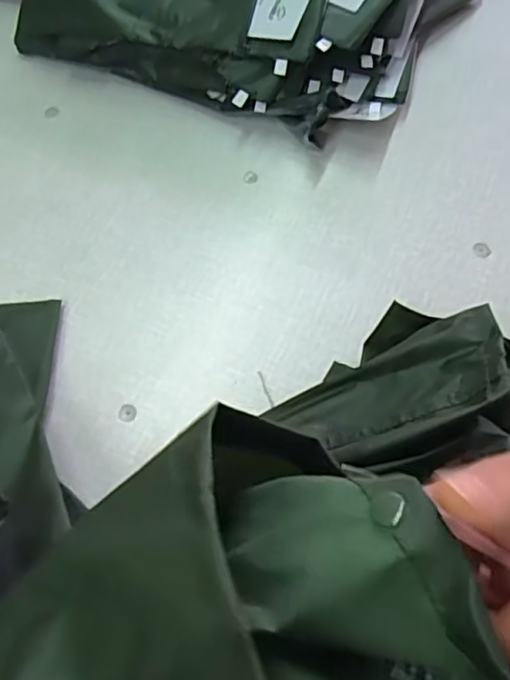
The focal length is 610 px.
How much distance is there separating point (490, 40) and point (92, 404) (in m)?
0.556

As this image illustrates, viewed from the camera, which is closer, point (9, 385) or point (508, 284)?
point (9, 385)

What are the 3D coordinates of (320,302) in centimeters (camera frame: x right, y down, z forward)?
(5.5, -3.3, 51.4)

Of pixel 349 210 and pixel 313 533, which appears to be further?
pixel 349 210

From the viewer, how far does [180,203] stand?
55.6 centimetres

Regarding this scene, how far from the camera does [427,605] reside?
0.197 meters

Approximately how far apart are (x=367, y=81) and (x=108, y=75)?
262 millimetres

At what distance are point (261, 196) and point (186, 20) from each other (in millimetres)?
183

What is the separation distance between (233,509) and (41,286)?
33.7 cm

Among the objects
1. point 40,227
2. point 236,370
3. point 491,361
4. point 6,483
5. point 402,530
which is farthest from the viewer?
point 40,227

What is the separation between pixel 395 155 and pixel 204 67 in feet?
0.662

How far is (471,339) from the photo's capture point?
364 millimetres

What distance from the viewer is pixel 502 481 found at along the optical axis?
19.2 cm

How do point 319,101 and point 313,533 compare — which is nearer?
point 313,533

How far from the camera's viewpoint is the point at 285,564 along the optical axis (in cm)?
20.6

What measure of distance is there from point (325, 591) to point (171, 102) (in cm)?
52.3

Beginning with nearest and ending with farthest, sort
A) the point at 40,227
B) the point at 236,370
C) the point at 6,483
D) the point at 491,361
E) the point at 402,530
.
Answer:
the point at 402,530
the point at 491,361
the point at 6,483
the point at 236,370
the point at 40,227

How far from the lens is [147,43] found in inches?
22.09

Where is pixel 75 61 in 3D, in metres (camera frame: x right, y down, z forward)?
(-0.185, -0.286, 0.602)

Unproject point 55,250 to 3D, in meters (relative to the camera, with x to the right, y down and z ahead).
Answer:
(-0.179, -0.081, 0.541)

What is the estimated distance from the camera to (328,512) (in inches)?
8.30

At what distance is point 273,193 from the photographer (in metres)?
0.560

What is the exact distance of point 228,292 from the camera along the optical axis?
1.689 feet
